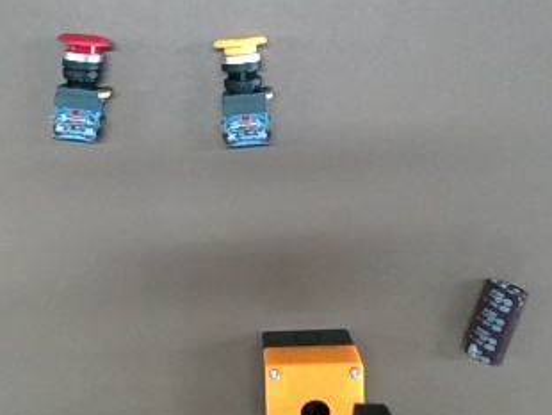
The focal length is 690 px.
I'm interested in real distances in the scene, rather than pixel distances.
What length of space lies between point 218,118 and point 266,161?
0.050 meters

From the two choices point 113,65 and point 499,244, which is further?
point 499,244

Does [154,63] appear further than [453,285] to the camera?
No

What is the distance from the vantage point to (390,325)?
22.76 inches

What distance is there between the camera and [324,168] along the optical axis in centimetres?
54.3

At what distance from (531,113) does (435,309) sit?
0.171m

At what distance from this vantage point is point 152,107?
0.523 metres

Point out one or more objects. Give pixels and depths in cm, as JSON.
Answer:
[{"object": "yellow-capped button", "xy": [243, 91], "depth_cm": 50.0}, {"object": "red-capped button", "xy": [82, 88], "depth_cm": 49.4}, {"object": "dark cylindrical capacitor", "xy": [497, 321], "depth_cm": 55.6}, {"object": "orange cube", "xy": [314, 396], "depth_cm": 52.0}]

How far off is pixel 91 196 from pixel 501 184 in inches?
12.62

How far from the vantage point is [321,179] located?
21.47 inches

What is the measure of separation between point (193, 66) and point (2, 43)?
0.485 ft

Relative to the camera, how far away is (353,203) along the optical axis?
1.810 ft

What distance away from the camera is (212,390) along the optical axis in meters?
0.582

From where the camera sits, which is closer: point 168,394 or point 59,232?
point 59,232

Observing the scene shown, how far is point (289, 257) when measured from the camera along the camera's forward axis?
55.9 cm

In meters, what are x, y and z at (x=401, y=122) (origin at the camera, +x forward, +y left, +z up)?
(0.538, -0.095, 0.066)

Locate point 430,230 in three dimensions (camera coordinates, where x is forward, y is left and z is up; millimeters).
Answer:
(561, -120, -17)

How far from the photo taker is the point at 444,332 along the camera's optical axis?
1.911 feet
